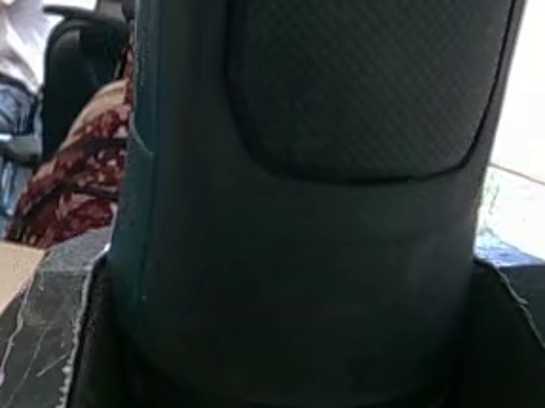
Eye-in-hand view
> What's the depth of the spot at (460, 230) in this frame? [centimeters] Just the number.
7.2
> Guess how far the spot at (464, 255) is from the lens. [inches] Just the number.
3.0
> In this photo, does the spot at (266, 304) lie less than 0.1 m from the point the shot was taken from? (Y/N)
Y
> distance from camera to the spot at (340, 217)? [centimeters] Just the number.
6.6
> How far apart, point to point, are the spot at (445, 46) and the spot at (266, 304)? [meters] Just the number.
0.027
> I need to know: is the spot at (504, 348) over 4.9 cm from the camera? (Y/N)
Y
